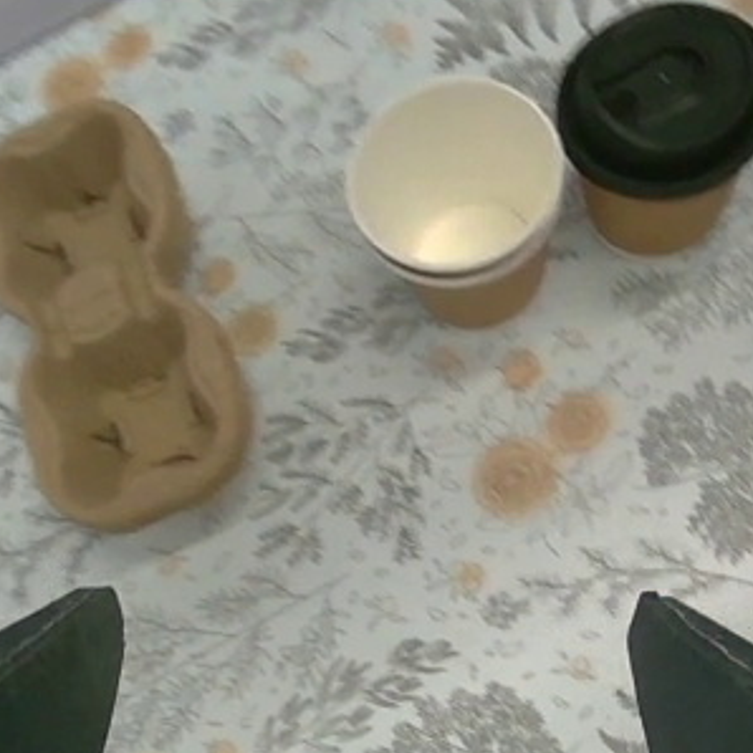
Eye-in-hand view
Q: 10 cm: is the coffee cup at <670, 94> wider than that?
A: no
